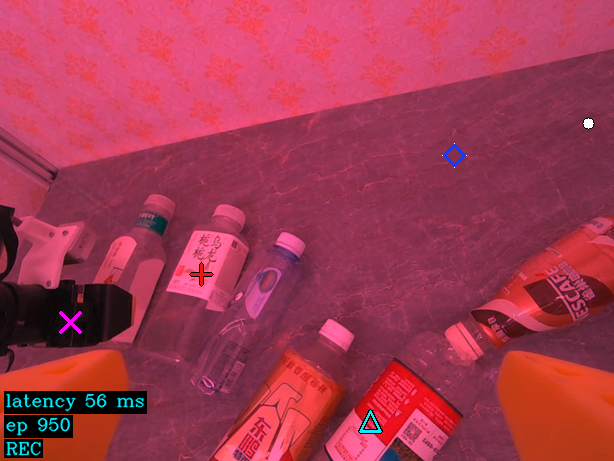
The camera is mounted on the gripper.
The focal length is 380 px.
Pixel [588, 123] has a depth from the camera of 15.8 in.
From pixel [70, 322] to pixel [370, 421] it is 11.2 in.
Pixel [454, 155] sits 17.4 in from the camera.
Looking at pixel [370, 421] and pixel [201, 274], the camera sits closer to pixel [370, 421].
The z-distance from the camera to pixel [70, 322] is 13.7 in.
